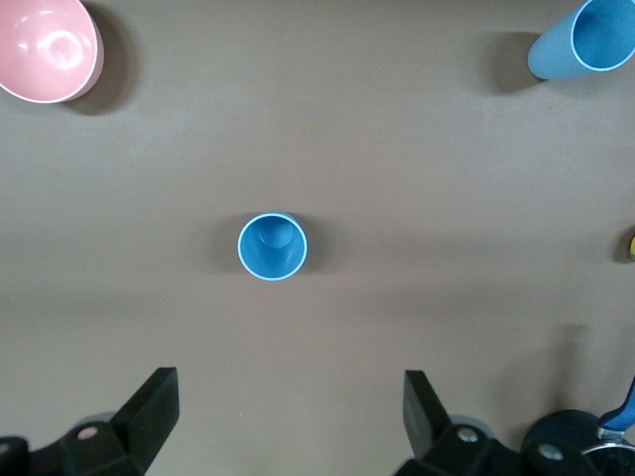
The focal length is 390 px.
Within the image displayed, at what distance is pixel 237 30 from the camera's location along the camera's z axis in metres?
0.482

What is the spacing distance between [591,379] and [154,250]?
707 millimetres

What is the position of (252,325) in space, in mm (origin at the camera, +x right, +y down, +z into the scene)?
(-100, 128, 570)

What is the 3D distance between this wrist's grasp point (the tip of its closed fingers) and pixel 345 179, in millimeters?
394

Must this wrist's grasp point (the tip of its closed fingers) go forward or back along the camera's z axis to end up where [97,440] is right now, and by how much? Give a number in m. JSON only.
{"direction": "back", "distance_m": 0.062}

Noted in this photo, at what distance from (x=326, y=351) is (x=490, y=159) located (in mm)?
365

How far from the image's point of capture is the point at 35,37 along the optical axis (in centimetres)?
46.1

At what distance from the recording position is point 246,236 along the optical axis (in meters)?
0.478

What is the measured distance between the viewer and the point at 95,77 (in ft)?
1.519

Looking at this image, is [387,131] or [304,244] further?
[387,131]

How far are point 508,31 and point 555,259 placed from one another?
1.068 ft

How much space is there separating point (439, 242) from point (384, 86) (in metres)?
0.228

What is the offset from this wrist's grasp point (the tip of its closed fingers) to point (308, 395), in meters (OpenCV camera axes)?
(-0.008, 0.184, 0.436)

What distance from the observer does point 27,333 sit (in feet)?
1.837

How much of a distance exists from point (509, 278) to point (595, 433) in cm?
27.2

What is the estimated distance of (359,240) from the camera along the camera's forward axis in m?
0.548

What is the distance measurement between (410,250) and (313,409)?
0.294 m

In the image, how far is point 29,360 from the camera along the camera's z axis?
570 millimetres

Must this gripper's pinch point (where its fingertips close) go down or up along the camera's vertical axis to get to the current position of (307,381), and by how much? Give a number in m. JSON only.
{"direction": "down", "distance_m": 0.160}

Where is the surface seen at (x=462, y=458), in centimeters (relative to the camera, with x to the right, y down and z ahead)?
(3.5, 5.4, 9.4)

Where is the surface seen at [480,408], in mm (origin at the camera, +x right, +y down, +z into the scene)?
(260, 273, 617)

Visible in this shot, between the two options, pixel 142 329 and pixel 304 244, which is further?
pixel 142 329

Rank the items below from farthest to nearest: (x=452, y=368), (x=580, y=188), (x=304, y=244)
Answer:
(x=452, y=368)
(x=580, y=188)
(x=304, y=244)

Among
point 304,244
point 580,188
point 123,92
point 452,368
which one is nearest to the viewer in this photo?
point 304,244

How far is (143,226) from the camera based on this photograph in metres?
0.532

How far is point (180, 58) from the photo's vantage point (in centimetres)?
48.6
